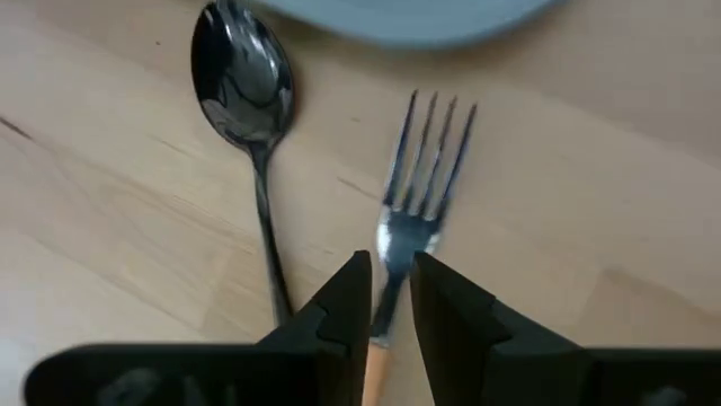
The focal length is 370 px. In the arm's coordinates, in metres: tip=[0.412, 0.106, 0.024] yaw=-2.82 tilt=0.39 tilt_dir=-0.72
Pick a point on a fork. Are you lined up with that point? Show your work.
Fork: at (411, 221)
Where the gripper would land: (404, 250)
Error right in the picture ~ 0.003 m
Error up in the picture ~ 0.012 m
Picture right, in the arm's axes = (cos(yaw), sin(yaw)) = (cos(-2.82), sin(-2.82)) = (-0.949, -0.316)
Picture up, in the arm's axes = (-sin(yaw), cos(yaw)) = (0.316, -0.949)
Move = error right * picture right + error up * picture up = 0.003 * (-0.949, -0.316) + 0.012 * (0.316, -0.949) = (0.001, -0.012) m
Goal = tip + move = (0.412, 0.106) + (0.001, -0.012) = (0.413, 0.094) m
Distance to move = sqrt(0.001**2 + (-0.012)**2) = 0.012 m
Lined up (within 0.02 m)? 0.012 < 0.02, so yes
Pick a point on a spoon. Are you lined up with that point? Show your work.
Spoon: at (241, 71)
Where the gripper would land: (404, 250)
Error right in the picture ~ -0.061 m
Error up in the picture ~ 0.069 m
Picture right, in the arm's axes = (cos(yaw), sin(yaw)) = (cos(-2.82), sin(-2.82)) = (-0.949, -0.316)
Picture up, in the arm's axes = (-sin(yaw), cos(yaw)) = (0.316, -0.949)
Move = error right * picture right + error up * picture up = -0.061 * (-0.949, -0.316) + 0.069 * (0.316, -0.949) = (0.080, -0.046) m
Goal = tip + move = (0.412, 0.106) + (0.080, -0.046) = (0.492, 0.060) m
Distance to move = sqrt(0.080**2 + (-0.046)**2) = 0.092 m
Lined up (within 0.02 m)? 0.092 >= 0.02, so no
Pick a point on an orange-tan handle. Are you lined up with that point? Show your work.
Orange-tan handle: at (379, 354)
Where the gripper would land: (404, 250)
Error right in the picture ~ -0.010 m
Error up in the picture ~ -0.042 m
Picture right, in the arm's axes = (cos(yaw), sin(yaw)) = (cos(-2.82), sin(-2.82)) = (-0.949, -0.316)
Picture up, in the arm's axes = (-sin(yaw), cos(yaw)) = (0.316, -0.949)
Move = error right * picture right + error up * picture up = -0.010 * (-0.949, -0.316) + (-0.042) * (0.316, -0.949) = (-0.004, 0.043) m
Goal = tip + move = (0.412, 0.106) + (-0.004, 0.043) = (0.408, 0.149) m
Distance to move = sqrt((-0.004)**2 + 0.043**2) = 0.043 m
Lined up (within 0.02 m)? 0.043 >= 0.02, so no
